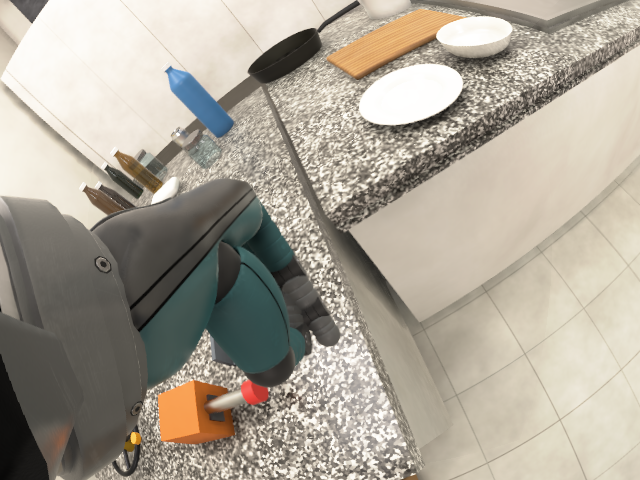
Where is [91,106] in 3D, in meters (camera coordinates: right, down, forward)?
(-1.023, -0.598, 0.949)

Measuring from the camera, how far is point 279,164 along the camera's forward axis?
2.209ft

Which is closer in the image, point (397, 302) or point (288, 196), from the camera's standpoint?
point (288, 196)

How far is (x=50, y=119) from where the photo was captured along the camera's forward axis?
889 millimetres

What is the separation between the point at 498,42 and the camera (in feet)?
1.26

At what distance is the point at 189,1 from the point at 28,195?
0.99 m

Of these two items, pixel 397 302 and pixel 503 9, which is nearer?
pixel 503 9

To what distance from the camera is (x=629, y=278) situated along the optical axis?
2.303 ft

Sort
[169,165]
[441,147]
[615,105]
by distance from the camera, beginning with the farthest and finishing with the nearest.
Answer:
[169,165], [615,105], [441,147]

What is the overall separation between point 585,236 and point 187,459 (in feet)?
4.92

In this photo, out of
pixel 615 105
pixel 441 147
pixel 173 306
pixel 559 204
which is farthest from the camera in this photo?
pixel 559 204

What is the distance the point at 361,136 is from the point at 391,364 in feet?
1.37

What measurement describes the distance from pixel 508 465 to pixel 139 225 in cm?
120.1

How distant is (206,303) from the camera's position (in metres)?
0.07

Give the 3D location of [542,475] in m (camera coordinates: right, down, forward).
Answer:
(0.757, 0.802, 0.567)

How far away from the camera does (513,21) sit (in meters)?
0.46

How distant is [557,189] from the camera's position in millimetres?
735

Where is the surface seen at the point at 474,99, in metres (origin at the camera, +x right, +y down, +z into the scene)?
(0.255, -0.232, 0.404)

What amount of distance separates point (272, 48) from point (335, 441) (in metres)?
1.27

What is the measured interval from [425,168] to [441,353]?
34.02 inches

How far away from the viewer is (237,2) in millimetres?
875

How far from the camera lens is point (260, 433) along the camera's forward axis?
0.35m
